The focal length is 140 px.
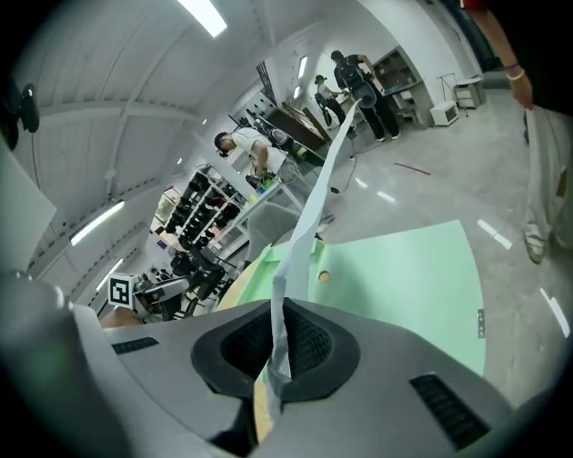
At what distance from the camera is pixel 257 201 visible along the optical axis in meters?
1.453

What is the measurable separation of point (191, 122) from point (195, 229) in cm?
229.6

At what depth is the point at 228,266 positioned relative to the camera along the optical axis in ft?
9.667

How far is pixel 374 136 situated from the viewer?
2.258 m

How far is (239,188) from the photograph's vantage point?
2755mm

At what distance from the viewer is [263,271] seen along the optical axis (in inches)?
17.03

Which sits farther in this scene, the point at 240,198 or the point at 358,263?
the point at 240,198

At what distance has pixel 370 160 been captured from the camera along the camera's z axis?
1887 millimetres

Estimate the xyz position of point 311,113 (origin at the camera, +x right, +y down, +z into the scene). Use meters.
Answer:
(0.748, -3.433, 3.357)

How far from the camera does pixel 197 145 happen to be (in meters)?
2.274

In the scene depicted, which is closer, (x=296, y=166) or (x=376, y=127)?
(x=296, y=166)

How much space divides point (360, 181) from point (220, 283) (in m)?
2.620

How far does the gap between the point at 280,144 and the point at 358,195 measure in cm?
109.2

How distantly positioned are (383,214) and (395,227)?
211 millimetres

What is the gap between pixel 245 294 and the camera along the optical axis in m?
0.387

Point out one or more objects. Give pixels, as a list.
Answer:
- sheet [309, 215]

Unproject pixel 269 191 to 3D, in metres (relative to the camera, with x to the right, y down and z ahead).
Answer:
(-0.172, -0.388, 1.379)
